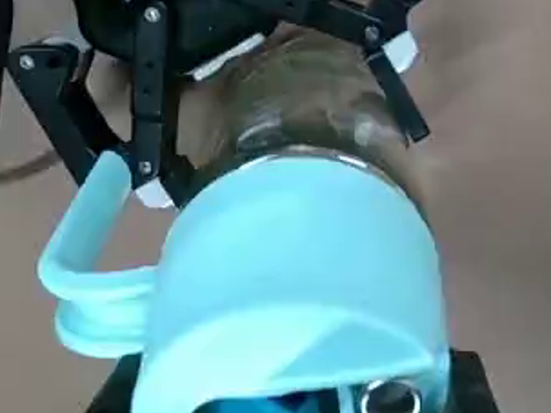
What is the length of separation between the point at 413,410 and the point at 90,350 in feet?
0.28

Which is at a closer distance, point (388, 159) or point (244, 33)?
point (388, 159)

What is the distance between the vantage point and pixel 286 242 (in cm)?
13.6

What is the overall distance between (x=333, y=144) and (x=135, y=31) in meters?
0.11

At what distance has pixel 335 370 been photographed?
0.408 feet

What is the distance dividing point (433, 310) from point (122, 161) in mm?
149

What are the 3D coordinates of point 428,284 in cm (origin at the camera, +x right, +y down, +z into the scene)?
(3.1, 1.5, 14.1)

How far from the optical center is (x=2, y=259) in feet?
1.16

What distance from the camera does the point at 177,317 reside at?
0.13m

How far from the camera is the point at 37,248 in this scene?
35.1 cm

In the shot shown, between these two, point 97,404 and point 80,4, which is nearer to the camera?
point 97,404

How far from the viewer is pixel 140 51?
25.3cm

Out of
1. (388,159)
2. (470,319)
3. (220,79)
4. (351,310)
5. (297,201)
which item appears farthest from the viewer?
(470,319)

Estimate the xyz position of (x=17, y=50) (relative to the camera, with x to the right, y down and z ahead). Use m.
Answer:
(-0.095, -0.058, 0.265)

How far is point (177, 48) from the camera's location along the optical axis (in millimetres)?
255

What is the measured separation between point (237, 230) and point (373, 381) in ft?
0.13

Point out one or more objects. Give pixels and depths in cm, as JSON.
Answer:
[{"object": "light-blue lid", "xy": [288, 315], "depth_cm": 12.3}, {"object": "jar", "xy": [306, 97], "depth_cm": 24.2}]

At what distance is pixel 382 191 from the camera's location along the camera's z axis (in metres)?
0.16
